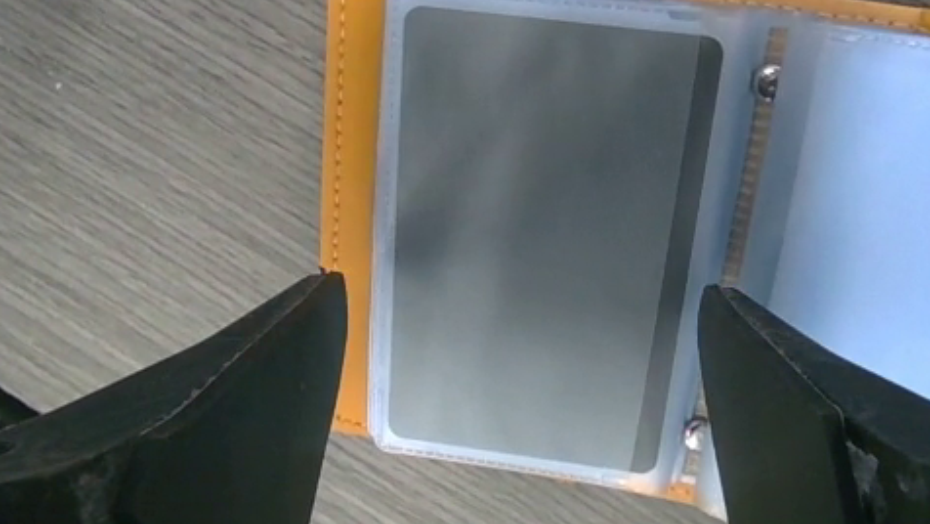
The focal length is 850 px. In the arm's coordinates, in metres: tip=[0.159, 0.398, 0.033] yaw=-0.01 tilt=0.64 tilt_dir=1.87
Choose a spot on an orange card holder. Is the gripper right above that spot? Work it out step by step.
Orange card holder: at (352, 88)
Spot straight below the gripper: (523, 287)
Offset right in the picture: about -0.035 m
Offset up in the picture: about 0.035 m
Picture right, in the arm's axes = (cos(yaw), sin(yaw)) = (cos(-0.01), sin(-0.01)) = (1.000, -0.010)
Picture up, in the arm's axes = (-sin(yaw), cos(yaw)) = (0.010, 1.000)
Move = offset right * picture right + offset up * picture up = -0.035 * (1.000, -0.010) + 0.035 * (0.010, 1.000) = (-0.035, 0.035) m
Target = tip + move = (0.159, 0.398) + (-0.035, 0.035) = (0.124, 0.433) m
Length of the move = sqrt((-0.035)^2 + 0.035^2) = 0.049 m
Lined up (within 0.02 m)? 0.049 >= 0.02, so no
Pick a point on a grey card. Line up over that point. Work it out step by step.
Grey card: at (538, 245)
Spot straight below the gripper: (523, 287)
Offset right in the picture: about 0.002 m
Offset up in the picture: about 0.008 m
Picture right, in the arm's axes = (cos(yaw), sin(yaw)) = (cos(-0.01), sin(-0.01)) = (1.000, -0.010)
Picture up, in the arm's axes = (-sin(yaw), cos(yaw)) = (0.010, 1.000)
Move = offset right * picture right + offset up * picture up = 0.002 * (1.000, -0.010) + 0.008 * (0.010, 1.000) = (0.002, 0.008) m
Target = tip + move = (0.159, 0.398) + (0.002, 0.008) = (0.161, 0.406) m
Length of the move = sqrt(0.002^2 + 0.008^2) = 0.008 m
Lined up before the move (within 0.02 m)? 0.008 < 0.02, so yes
